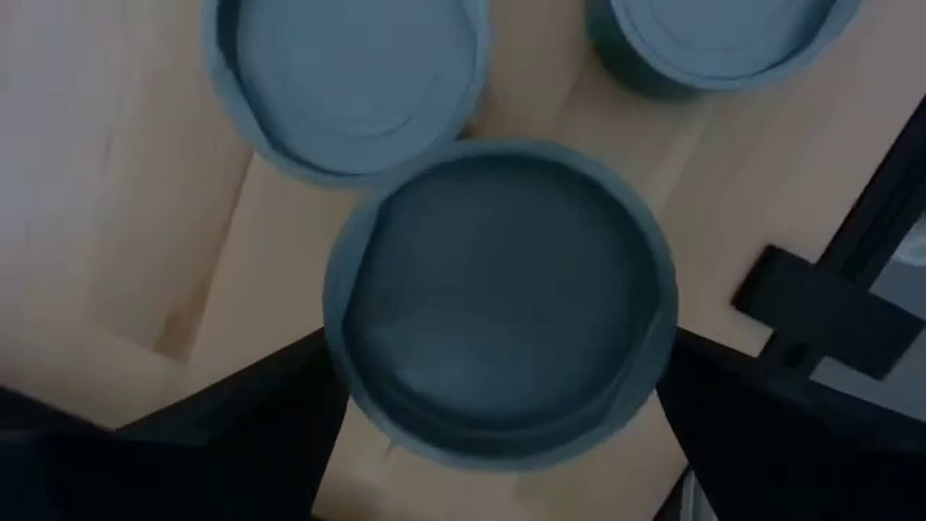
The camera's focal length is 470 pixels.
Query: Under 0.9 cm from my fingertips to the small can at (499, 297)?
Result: No
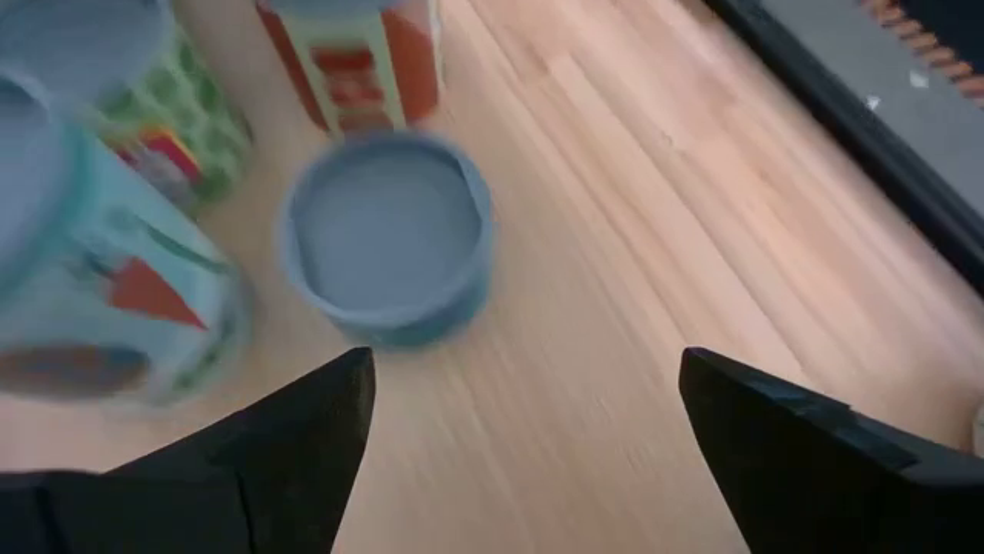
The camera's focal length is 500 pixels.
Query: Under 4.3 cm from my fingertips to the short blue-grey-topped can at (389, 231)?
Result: No
